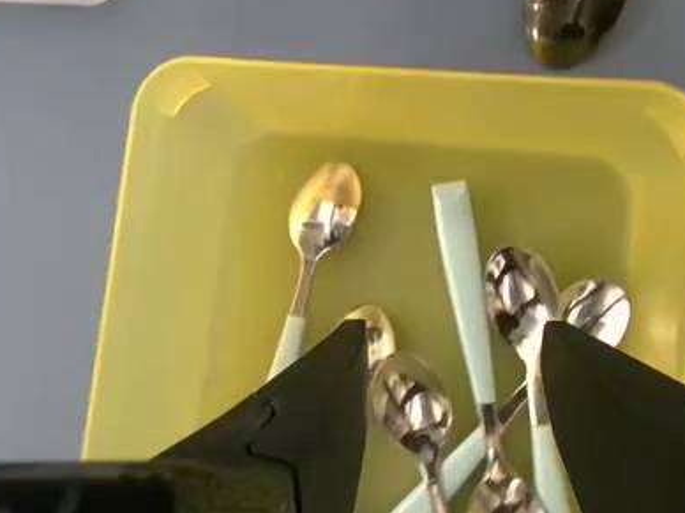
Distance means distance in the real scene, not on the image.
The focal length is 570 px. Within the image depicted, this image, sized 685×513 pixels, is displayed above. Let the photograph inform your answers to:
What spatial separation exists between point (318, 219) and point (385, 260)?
0.108 ft

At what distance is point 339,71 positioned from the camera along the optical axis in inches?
7.34

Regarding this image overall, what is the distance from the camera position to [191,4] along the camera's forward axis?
273 mm

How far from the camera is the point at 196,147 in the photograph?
228 millimetres

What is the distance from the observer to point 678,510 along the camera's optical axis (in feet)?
0.193

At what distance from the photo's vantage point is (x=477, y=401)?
222 millimetres

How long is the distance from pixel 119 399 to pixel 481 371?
13.3cm

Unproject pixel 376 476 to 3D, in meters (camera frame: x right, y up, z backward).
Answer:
(0.015, -0.091, -0.237)

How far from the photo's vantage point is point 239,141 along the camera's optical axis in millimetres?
248

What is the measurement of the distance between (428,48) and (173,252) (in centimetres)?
13.6

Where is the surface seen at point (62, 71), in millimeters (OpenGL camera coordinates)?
(-134, 90, -289)

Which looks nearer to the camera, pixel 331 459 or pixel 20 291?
pixel 331 459

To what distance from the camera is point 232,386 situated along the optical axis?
256 mm

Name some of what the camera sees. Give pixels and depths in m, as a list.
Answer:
- yellow bin (191, 277): 0.243 m

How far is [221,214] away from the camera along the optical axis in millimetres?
255

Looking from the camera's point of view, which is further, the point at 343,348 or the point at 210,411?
the point at 210,411
